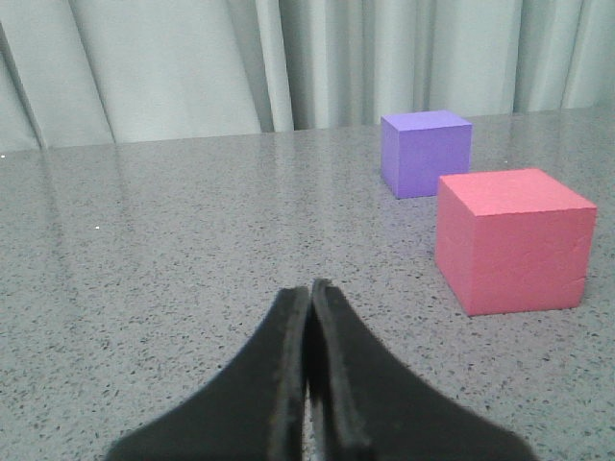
<question>How wide is the purple cube @ <425, 153> where the fingers would close on it? Report lengths in inches.</question>
<answer>Approximately 3.1 inches</answer>
<question>Which object has the greater depth, the pinkish-red cube @ <511, 241> or the purple cube @ <425, 153>?</question>
<answer>The purple cube</answer>
